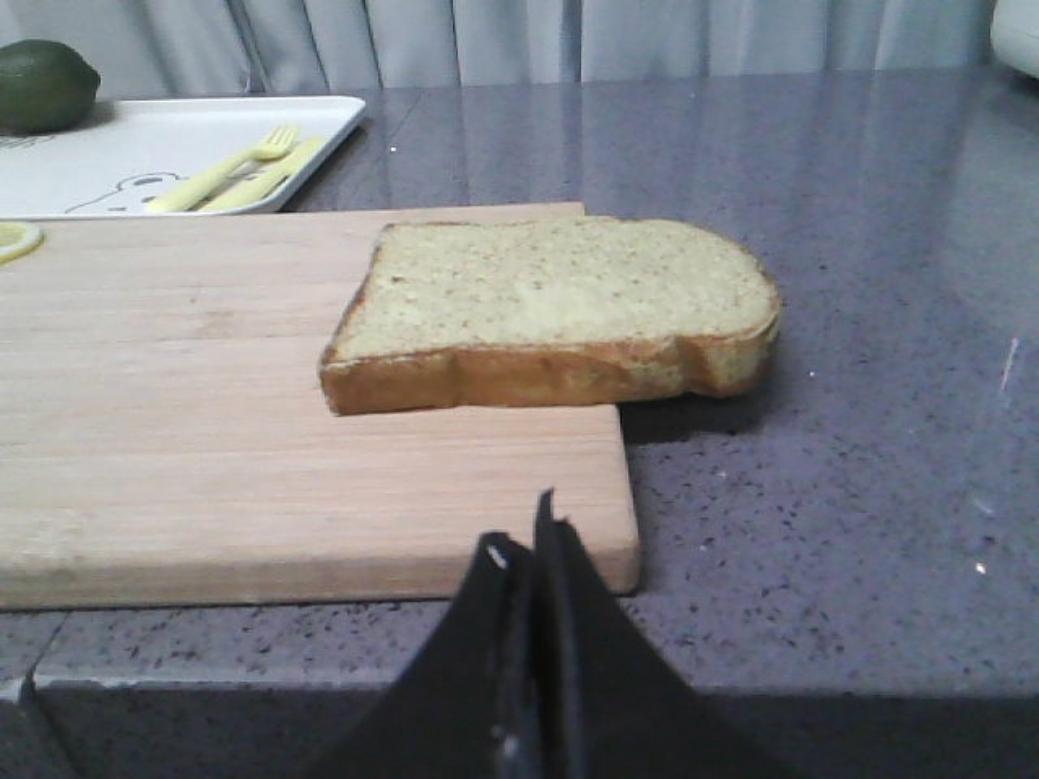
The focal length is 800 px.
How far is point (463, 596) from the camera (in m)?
0.09
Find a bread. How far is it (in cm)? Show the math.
Location: (552, 309)
Endpoints: (342, 320), (780, 303)
Apparent span = √((780 − 342)² + (320 − 303)²) = 438 px
Actual span ≈ 14.1 cm
Depth = focal length × actual span ÷ apparent span = 800 × 14.1 ÷ 438 = 25.8 cm
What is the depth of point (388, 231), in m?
0.32
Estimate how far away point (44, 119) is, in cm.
60.0
